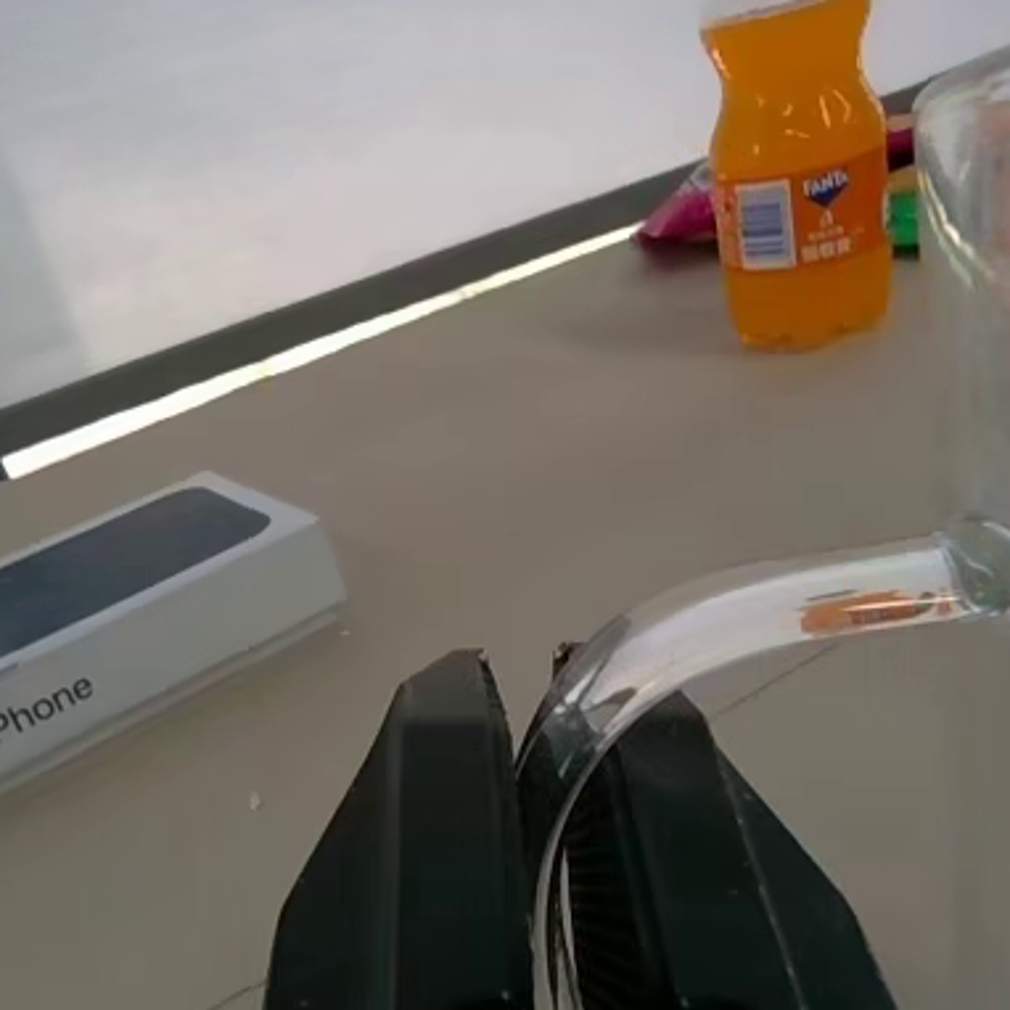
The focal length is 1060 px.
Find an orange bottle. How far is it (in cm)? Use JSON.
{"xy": [799, 133], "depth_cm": 35.6}
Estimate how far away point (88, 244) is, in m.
0.649
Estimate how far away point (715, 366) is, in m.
0.402
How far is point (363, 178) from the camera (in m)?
0.698
